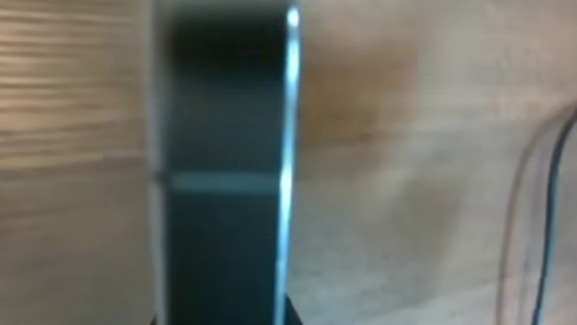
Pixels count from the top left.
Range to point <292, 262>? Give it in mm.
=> 232
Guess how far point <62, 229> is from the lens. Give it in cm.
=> 17.4
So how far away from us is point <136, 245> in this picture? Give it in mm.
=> 190
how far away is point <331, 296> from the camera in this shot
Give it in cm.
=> 25.0
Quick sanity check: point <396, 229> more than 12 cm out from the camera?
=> Yep
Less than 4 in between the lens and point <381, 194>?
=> Nope
